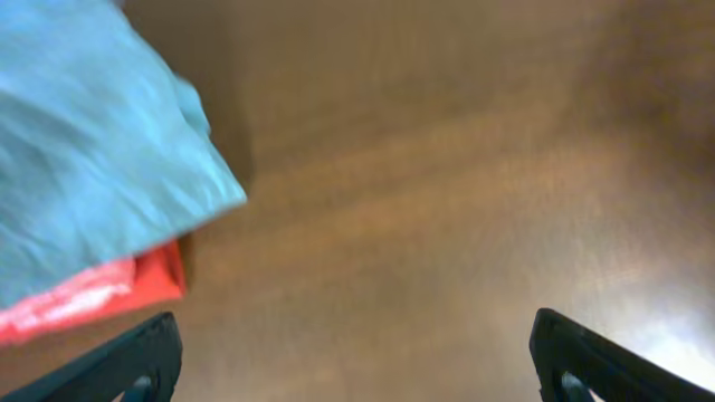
Input: From the tips of the fingers, how far forward along the approach axis is the pale blue garment at pixel (117,178) (mm)? Format: JSON
Output: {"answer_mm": 135}
Input: Would the gripper have to move left or right to meet the pale blue garment at pixel (117,178)? Format: JSON
Output: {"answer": "left"}
